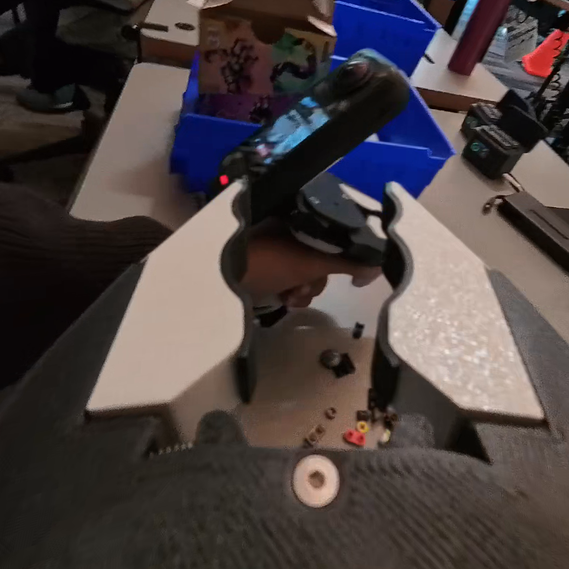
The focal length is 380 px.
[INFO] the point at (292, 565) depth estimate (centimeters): 5.0
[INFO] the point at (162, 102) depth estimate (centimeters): 51.0
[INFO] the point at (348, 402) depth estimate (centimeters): 31.2
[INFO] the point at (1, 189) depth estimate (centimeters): 21.9
